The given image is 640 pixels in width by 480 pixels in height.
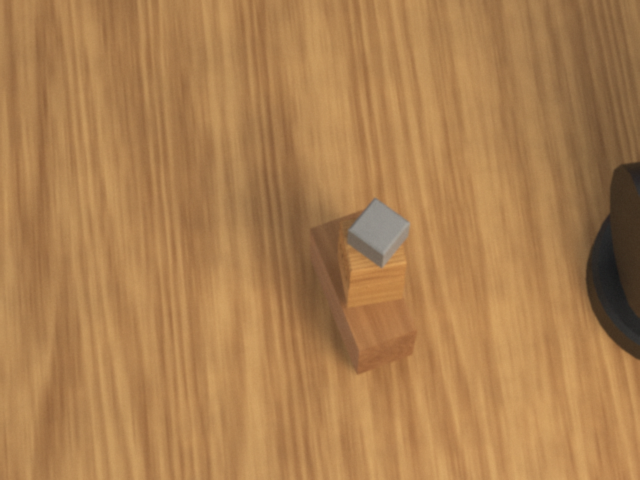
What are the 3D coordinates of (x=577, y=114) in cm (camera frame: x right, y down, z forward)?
(19.1, -9.3, 127.1)

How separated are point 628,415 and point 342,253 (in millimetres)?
240

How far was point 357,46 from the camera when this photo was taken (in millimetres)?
1290

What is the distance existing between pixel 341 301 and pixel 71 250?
21.0cm

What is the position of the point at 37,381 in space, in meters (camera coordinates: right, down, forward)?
(-0.198, 0.099, 1.200)

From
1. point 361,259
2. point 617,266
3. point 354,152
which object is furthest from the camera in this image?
point 354,152

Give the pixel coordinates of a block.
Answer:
(378, 232)

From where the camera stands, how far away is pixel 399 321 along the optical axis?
3.781 feet

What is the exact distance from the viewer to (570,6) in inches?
51.25

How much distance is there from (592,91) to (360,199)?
0.637ft

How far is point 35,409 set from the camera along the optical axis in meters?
1.193

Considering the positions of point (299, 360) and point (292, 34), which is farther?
point (292, 34)

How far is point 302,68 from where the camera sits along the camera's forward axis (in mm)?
1283

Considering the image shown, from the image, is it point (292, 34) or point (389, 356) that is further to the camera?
point (292, 34)

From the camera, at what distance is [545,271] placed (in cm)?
122.9

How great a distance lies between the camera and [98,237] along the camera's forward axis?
1.236m

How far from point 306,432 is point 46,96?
1.052 ft

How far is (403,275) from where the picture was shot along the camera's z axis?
3.645 ft
